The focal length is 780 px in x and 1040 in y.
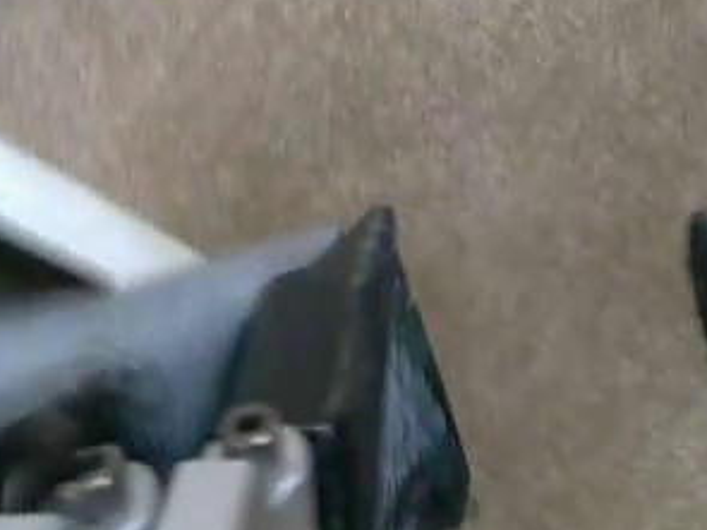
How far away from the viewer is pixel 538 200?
0.331 meters

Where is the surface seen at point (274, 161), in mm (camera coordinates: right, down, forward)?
(-39, -40, 411)

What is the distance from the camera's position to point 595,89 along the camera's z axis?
32.5cm

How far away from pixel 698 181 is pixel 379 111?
0.502 ft

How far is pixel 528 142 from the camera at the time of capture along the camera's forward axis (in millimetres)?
338

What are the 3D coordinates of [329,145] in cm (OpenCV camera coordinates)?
(-1.0, -4.5, 39.4)

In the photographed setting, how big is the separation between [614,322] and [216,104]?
239 millimetres

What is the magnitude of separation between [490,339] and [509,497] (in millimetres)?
50

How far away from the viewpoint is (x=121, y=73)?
488mm

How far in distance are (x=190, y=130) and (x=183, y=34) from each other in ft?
0.153

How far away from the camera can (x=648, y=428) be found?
0.958 feet

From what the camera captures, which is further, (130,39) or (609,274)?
(130,39)

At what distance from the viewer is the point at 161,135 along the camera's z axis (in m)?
0.460

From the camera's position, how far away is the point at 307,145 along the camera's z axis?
1.314 ft

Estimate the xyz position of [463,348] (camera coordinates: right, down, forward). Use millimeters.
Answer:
(49, 27, 338)

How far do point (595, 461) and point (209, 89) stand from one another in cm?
26.2

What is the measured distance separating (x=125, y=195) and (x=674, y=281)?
31.1cm

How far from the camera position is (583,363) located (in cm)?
30.9

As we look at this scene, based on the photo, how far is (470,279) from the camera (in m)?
0.341
